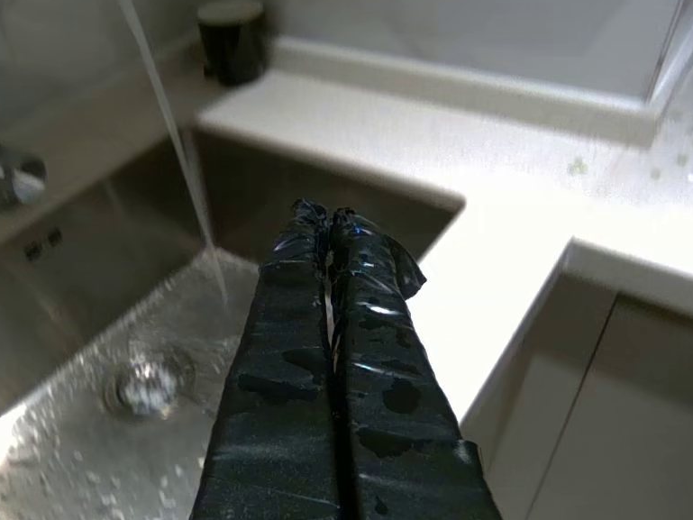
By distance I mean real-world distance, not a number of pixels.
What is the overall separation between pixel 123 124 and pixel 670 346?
2.151ft

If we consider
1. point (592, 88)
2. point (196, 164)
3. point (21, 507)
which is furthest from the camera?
point (196, 164)

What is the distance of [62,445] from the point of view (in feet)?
2.038

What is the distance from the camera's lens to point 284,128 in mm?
720

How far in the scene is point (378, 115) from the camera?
2.405ft

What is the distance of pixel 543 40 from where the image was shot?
65.7 centimetres

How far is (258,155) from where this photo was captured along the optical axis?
2.382 feet

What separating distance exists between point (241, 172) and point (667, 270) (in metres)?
0.479

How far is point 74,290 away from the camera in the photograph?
68.2cm

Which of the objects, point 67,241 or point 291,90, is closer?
point 67,241

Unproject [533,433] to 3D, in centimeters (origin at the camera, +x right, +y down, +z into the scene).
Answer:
(22.9, 21.8, 76.1)

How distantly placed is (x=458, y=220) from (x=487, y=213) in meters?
0.030

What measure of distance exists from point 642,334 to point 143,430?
0.520 m

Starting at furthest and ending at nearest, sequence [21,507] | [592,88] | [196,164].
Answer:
[196,164] → [592,88] → [21,507]

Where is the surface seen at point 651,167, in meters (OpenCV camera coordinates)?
(0.302, -0.092, 0.635)

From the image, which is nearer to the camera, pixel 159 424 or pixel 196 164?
pixel 159 424

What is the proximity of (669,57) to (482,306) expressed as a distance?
35.9 centimetres

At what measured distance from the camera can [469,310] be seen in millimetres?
485

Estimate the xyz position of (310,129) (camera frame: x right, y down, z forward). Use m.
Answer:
(-0.044, -0.155, 0.713)

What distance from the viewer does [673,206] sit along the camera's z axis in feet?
1.920

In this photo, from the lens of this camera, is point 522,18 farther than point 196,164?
No

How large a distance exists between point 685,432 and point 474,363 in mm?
322

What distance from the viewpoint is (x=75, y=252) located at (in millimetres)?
668
